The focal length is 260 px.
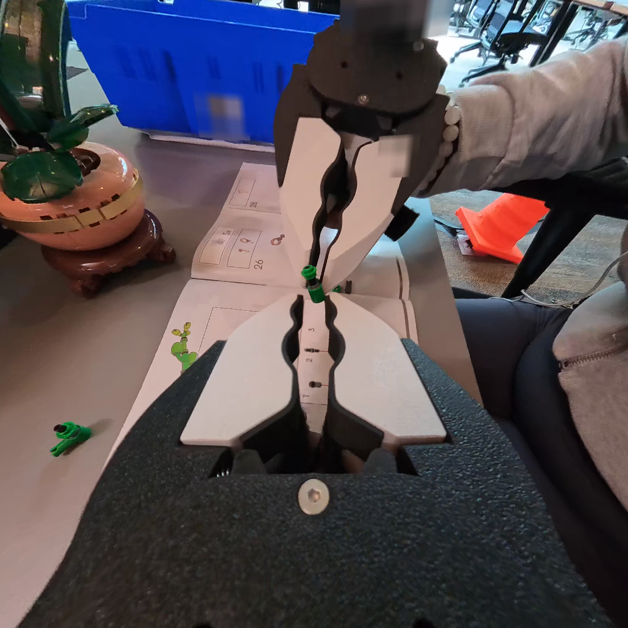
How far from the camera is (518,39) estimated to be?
8.312ft

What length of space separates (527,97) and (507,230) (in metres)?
1.23

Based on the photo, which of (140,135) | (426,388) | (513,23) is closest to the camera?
(426,388)

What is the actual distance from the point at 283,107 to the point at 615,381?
29.2cm

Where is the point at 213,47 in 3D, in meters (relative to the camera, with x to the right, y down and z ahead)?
(-0.099, -0.263, 0.260)

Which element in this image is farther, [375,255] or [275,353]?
[375,255]

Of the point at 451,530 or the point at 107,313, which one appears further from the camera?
the point at 107,313

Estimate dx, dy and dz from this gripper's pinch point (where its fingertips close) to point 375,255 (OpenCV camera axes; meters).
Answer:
(0.055, -0.044, 0.095)

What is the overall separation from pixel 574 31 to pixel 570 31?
0.05 m

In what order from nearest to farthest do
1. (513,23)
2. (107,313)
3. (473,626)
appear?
(473,626), (107,313), (513,23)

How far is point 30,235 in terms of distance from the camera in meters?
0.15

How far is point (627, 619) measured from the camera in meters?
0.21

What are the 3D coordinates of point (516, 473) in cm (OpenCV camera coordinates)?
(4.3, 3.4, 5.6)

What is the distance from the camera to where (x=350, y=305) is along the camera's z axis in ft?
0.37

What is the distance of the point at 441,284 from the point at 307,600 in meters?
0.23

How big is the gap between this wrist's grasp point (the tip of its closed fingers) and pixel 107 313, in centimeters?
15.1

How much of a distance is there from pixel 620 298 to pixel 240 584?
0.33 metres

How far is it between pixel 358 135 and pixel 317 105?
0.096ft

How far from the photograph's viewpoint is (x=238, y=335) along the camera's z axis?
98 millimetres

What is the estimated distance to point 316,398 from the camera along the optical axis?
161mm

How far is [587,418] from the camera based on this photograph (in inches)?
8.19

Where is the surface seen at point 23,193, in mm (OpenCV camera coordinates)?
(-135, -56, 122)

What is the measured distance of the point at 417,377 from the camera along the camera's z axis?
0.08 m

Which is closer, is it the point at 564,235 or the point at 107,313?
the point at 107,313

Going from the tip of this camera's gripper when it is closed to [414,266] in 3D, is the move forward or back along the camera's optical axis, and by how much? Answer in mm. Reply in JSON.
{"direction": "forward", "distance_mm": 91}

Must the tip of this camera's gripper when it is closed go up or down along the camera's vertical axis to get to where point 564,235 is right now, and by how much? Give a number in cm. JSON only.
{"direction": "up", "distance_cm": 11.4}

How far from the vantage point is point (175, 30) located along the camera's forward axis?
9.89 inches
